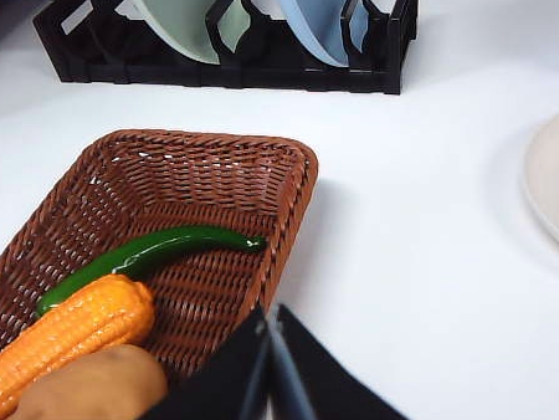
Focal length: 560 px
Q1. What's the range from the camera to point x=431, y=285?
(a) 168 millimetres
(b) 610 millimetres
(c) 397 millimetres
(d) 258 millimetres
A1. c

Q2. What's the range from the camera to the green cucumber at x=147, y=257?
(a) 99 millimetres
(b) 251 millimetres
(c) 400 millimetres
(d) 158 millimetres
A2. c

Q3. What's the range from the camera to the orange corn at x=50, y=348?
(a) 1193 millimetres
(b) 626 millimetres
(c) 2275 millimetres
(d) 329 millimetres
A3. d

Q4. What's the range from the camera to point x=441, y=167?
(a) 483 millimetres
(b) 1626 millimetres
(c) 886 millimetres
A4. a

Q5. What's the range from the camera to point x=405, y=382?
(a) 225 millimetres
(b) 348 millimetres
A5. b

